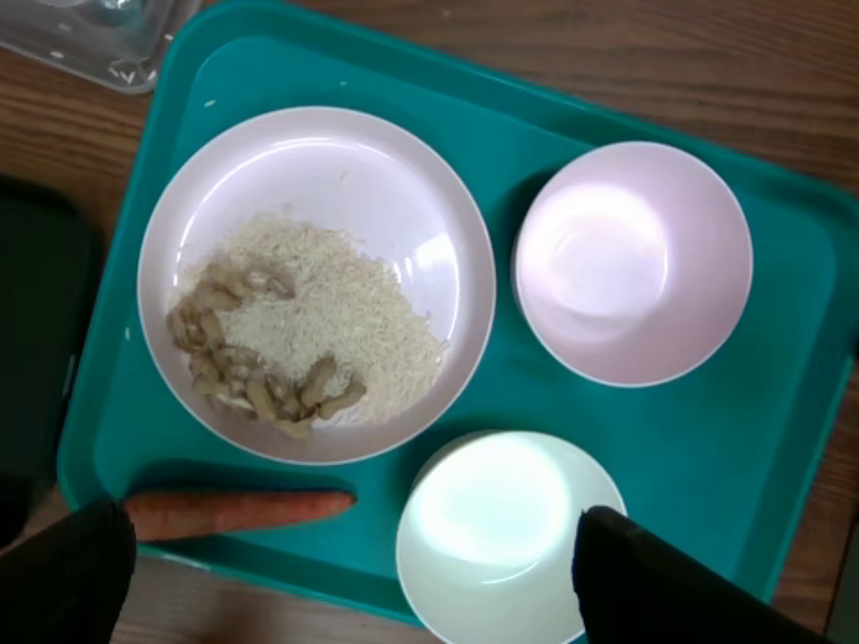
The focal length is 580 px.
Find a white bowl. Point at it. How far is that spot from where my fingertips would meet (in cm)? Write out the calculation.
Where the fingertips would meet: at (350, 529), depth ≈ 9.5 cm
White bowl: at (634, 240), depth ≈ 32.3 cm
Forward = object depth - fingertip depth = 32.3 - 9.5 = 22.8 cm
Right of the fingertips ≈ 15.6 cm
Down from the fingertips ≈ -8.0 cm
Straight-line distance = √(forward² + right² + down²) = √(22.8² + 15.6² + (-8.0)²) = 28.8 cm
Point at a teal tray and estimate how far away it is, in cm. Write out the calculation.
Location: (705, 440)
Opposite edges: (111, 247), (815, 467)
Size in the image = √((815 - 111)² + (467 - 247)²) = 738 px
Actual size ≈ 41.0 cm
Depth = focal length · actual size / size in the image = 580 · 41.0 / 738 = 32.2 cm
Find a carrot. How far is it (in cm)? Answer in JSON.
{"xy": [172, 516], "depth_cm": 30.0}
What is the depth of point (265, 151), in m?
0.305
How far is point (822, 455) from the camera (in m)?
0.346
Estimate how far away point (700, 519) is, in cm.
34.3
